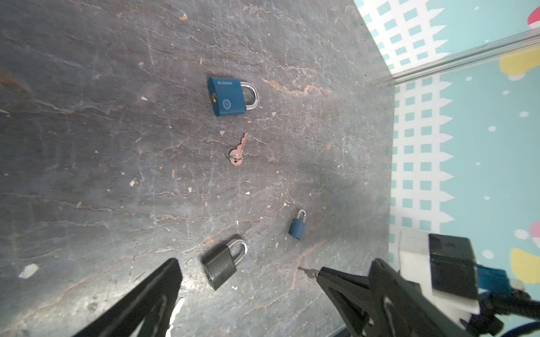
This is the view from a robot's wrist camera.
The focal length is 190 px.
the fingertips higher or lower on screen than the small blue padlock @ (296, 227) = Lower.
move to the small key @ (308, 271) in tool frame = 61 millimetres right, 209 millimetres down and 146 millimetres forward.
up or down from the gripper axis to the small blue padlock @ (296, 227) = Down.
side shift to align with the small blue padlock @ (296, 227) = 38 millimetres right.
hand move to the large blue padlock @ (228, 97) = 47 millimetres left, 55 millimetres up and 154 millimetres forward.
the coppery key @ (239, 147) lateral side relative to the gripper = Left.
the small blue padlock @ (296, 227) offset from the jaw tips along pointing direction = 153 millimetres.
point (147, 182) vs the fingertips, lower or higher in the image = Higher.
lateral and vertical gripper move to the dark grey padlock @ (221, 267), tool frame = 53 millimetres left and 93 millimetres down.
